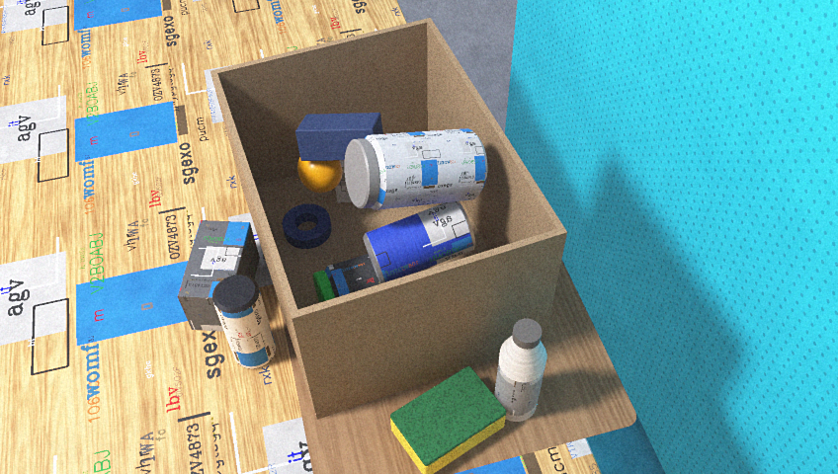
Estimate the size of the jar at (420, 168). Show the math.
True size ~ 16.1 cm
Edge pixels: (345, 174), (486, 164)
Size in the image = sqrt((486 - 345)**2 + (174 - 164)**2) = 141 px
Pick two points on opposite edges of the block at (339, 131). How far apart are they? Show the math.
True size ~ 6.2 cm
Edge pixels: (339, 113), (340, 160)
Size in the image = sqrt((340 - 339)**2 + (160 - 113)**2) = 47 px
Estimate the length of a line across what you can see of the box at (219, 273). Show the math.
True size ~ 14.5 cm
Edge pixels: (202, 330), (236, 221)
Size in the image = sqrt((236 - 202)**2 + (330 - 221)**2) = 114 px
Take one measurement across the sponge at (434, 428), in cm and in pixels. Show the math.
True size ~ 11.8 cm
Edge pixels: (404, 448), (490, 392)
Size in the image = sqrt((490 - 404)**2 + (448 - 392)**2) = 103 px
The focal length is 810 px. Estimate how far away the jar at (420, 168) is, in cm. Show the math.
Depth = focal length * true size / size in the image = 810 * 16.1 / 141 = 92.5 cm
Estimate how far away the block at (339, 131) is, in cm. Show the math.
Depth = focal length * true size / size in the image = 810 * 6.2 / 47 = 106.9 cm
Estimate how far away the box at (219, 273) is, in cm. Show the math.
Depth = focal length * true size / size in the image = 810 * 14.5 / 114 = 103.0 cm
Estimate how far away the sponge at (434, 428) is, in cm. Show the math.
Depth = focal length * true size / size in the image = 810 * 11.8 / 103 = 92.8 cm
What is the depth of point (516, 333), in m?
0.844
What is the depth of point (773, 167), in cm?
107.6
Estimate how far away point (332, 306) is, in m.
0.798
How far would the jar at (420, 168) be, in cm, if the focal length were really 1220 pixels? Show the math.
Depth = focal length * true size / size in the image = 1220 * 16.1 / 141 = 139.3 cm
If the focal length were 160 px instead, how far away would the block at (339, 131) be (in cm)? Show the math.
Depth = focal length * true size / size in the image = 160 * 6.2 / 47 = 21.1 cm
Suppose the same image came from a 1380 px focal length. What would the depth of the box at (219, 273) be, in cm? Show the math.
Depth = focal length * true size / size in the image = 1380 * 14.5 / 114 = 175.5 cm
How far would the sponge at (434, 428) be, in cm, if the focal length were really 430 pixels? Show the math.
Depth = focal length * true size / size in the image = 430 * 11.8 / 103 = 49.3 cm
